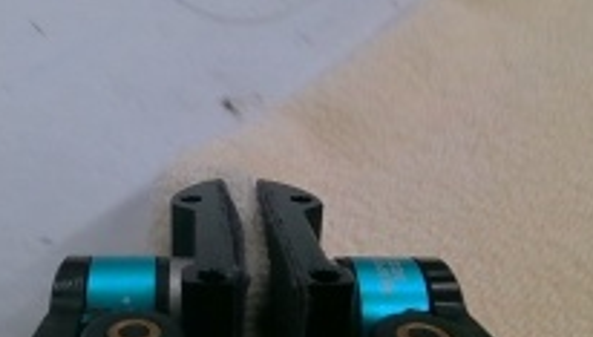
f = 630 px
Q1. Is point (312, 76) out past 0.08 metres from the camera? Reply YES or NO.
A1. YES

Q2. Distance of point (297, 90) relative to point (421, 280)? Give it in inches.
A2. Looks like 4.2 inches.

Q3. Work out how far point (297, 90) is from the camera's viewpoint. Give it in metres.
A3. About 0.186 metres.

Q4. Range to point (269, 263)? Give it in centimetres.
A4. The depth is 9.8 centimetres.

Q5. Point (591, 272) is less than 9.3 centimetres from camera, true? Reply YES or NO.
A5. NO

